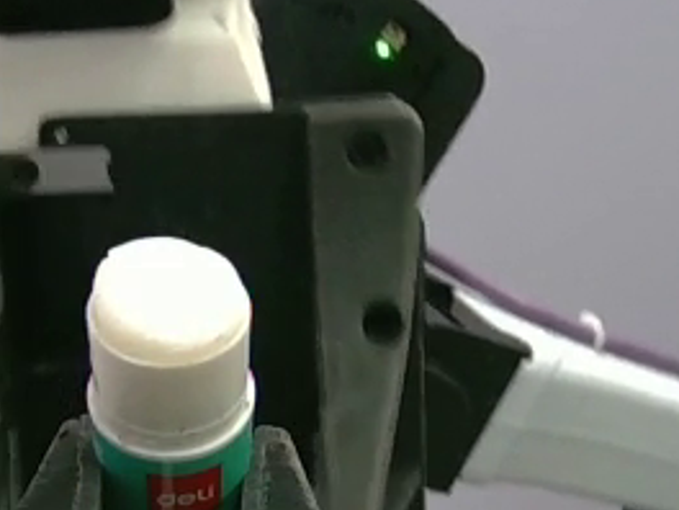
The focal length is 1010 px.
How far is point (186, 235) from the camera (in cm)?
20.3
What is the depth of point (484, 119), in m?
0.728
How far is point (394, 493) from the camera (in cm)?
20.2
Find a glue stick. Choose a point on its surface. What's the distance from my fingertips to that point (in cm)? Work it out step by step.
Where the fingertips would meet: pixel (186, 449), depth ~ 14.9 cm
Glue stick: pixel (168, 310), depth ~ 10.6 cm
Forward = object depth - fingertip depth = 10.6 - 14.9 = -4.3 cm
Right of the fingertips ~ 0.0 cm
Down from the fingertips ~ -2.0 cm
Total distance = sqrt(forward**2 + right**2 + down**2) = sqrt((-4.3)**2 + 0.0**2 + (-2.0)**2) = 4.7 cm
